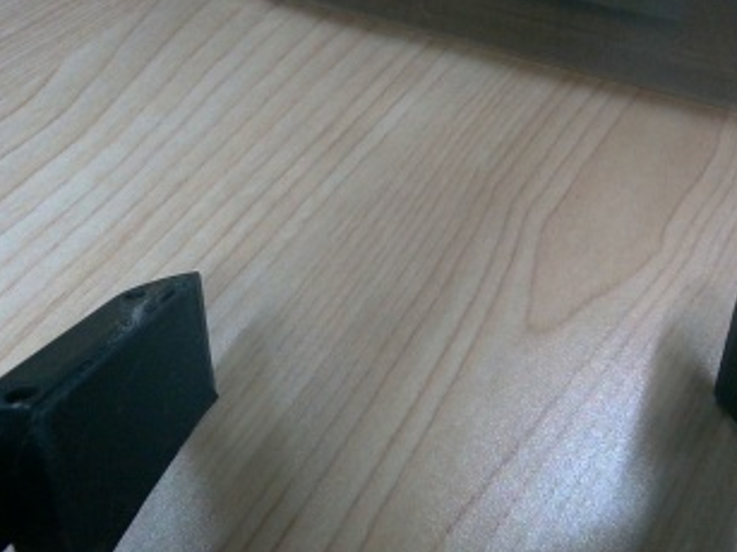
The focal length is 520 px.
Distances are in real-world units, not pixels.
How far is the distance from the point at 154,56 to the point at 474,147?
3.33 inches

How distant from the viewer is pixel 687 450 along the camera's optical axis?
87 mm

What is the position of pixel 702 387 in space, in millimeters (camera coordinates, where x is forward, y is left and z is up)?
(91, -62, -21)

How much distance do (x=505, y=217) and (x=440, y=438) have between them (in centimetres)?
4.8

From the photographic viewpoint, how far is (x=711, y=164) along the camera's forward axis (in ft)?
0.366

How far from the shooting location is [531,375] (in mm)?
95

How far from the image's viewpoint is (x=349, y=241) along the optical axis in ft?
0.360

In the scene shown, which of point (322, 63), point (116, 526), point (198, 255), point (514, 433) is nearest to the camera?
point (116, 526)

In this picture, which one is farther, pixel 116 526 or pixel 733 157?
pixel 733 157

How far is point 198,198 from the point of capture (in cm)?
11.7

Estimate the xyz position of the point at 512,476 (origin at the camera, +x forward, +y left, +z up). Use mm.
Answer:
(88, -25, -35)

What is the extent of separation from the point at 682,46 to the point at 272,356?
0.416 feet

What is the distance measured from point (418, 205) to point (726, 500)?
7.9cm

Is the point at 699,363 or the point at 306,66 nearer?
the point at 699,363

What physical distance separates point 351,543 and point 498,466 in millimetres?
28

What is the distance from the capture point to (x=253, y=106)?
0.127 m

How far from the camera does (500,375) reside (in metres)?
0.095

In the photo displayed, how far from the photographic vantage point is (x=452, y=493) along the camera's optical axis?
0.087 meters

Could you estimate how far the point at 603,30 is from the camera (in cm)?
13.1

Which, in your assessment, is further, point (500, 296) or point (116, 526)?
point (500, 296)

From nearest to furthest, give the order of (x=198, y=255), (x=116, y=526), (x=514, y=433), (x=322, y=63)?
(x=116, y=526) < (x=514, y=433) < (x=198, y=255) < (x=322, y=63)

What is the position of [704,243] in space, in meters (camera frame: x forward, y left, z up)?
(0.103, -0.071, 0.007)

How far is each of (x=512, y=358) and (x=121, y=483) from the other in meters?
0.066
